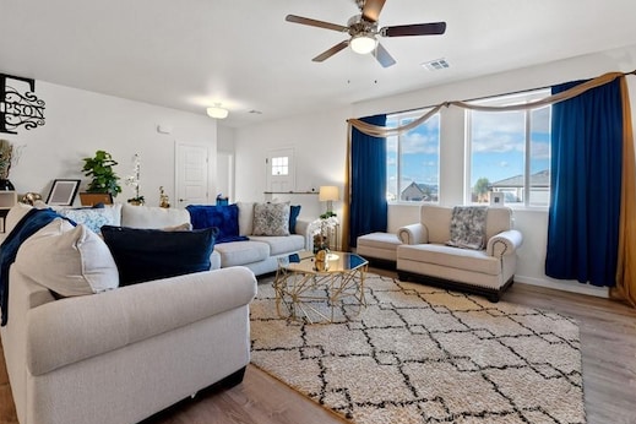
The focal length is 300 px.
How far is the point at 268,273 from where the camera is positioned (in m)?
3.97

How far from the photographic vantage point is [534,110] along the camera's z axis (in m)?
3.56

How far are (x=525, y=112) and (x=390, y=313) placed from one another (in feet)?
9.90

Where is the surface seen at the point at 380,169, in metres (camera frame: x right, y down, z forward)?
(1.04, -0.71, 4.90)

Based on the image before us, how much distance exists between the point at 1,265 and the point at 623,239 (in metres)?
5.04

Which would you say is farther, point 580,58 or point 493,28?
point 580,58

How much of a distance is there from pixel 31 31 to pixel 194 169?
3.43 m

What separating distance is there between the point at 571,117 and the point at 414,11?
7.42 feet

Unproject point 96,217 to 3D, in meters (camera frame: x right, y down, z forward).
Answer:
(-2.02, 0.04, 2.88)

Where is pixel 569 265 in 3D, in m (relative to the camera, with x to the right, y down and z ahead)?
(2.80, 0.58, 3.30)

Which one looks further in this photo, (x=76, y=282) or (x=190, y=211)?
(x=190, y=211)

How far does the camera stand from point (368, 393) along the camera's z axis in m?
1.74

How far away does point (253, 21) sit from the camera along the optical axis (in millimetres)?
2679

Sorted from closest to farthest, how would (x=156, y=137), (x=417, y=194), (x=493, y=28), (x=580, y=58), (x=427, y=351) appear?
(x=427, y=351), (x=493, y=28), (x=580, y=58), (x=417, y=194), (x=156, y=137)

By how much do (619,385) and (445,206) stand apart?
2717mm

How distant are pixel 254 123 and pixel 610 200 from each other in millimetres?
6337

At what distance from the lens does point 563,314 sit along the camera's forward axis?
278 centimetres

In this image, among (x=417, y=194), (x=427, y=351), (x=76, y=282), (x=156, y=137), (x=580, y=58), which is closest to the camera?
(x=76, y=282)

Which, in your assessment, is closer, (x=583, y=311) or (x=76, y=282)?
(x=76, y=282)

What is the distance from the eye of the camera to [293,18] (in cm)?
204

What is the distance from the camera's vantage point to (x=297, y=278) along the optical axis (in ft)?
12.2

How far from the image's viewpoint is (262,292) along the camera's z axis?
11.1 ft

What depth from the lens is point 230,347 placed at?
69.0 inches
